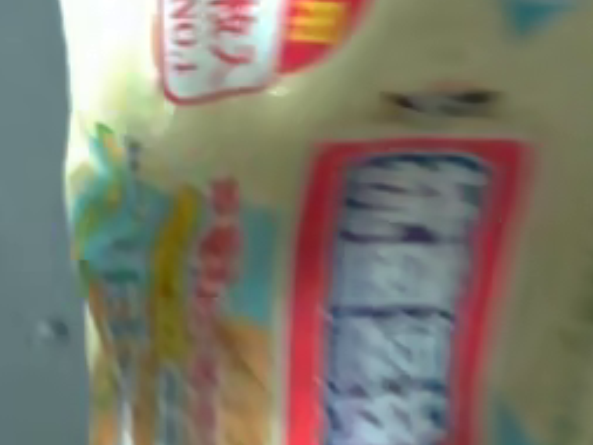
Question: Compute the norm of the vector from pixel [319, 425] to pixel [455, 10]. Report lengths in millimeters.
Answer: 76 millimeters.

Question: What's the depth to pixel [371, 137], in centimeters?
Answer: 12.5 centimeters.

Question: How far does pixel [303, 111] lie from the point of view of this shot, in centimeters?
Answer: 11.9 centimeters.

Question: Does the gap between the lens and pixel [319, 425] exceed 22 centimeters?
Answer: No.

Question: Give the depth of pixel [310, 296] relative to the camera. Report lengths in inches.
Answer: 5.3 inches.

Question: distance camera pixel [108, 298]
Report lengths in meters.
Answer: 0.122 meters.

